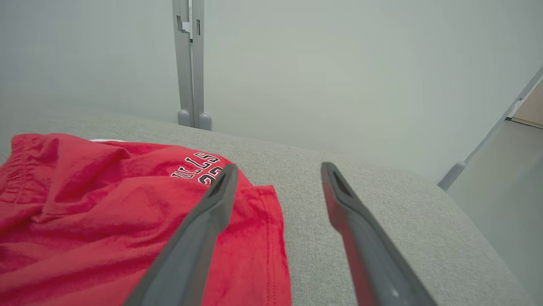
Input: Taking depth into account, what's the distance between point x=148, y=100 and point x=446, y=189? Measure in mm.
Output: About 1132 mm apart.
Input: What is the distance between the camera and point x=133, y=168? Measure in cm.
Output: 21.0 cm.
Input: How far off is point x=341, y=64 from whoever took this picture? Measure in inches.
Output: Close to 22.6 in.
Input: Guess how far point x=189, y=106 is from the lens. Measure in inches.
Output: Depth: 26.3 in.
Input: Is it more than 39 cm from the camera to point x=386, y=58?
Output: Yep
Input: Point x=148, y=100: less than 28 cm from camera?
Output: Nope
